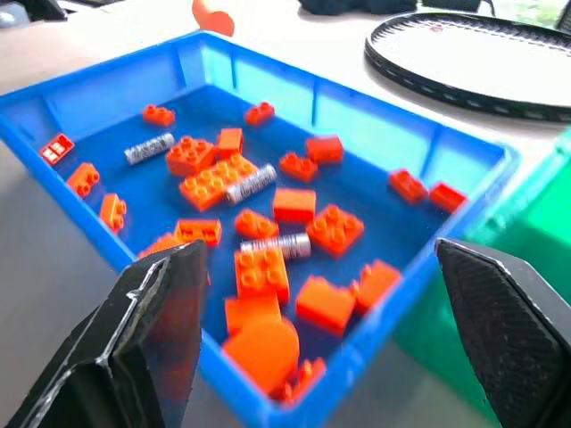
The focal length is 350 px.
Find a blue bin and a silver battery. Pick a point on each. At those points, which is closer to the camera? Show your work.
Blue bin: pixel (207, 78), depth ≈ 39.5 cm
Silver battery: pixel (161, 143), depth ≈ 30.9 cm
Comparison: 30.9 < 39.5
Closer to the camera: silver battery
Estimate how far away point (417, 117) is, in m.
0.246
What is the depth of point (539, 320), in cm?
6.1
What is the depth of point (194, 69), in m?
0.381
